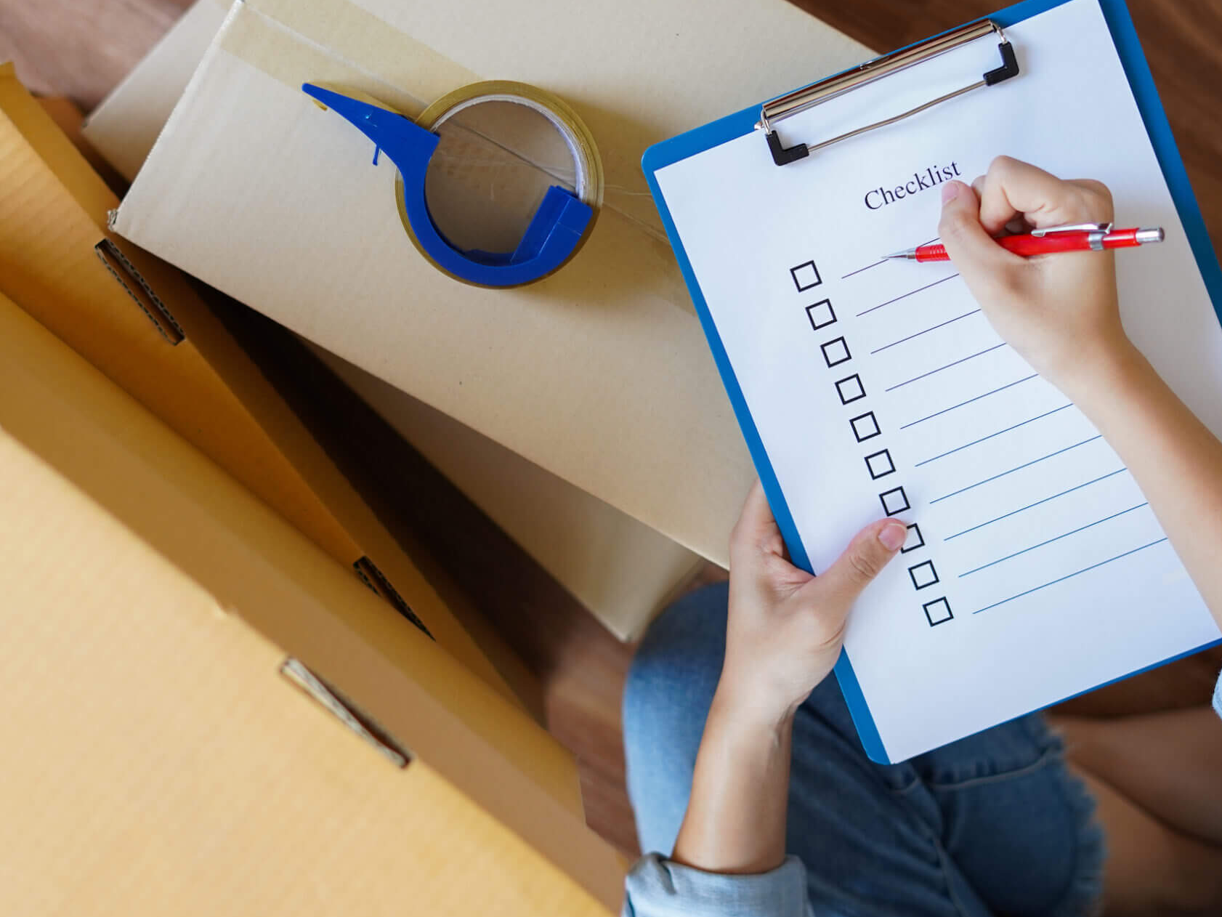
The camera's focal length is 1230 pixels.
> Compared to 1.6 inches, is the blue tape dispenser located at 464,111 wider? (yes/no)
Yes
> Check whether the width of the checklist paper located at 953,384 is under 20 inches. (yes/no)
Yes
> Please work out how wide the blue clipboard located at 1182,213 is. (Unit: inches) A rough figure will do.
Roughly 10 inches
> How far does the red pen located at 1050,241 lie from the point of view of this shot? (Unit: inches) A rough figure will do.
Roughly 21 inches
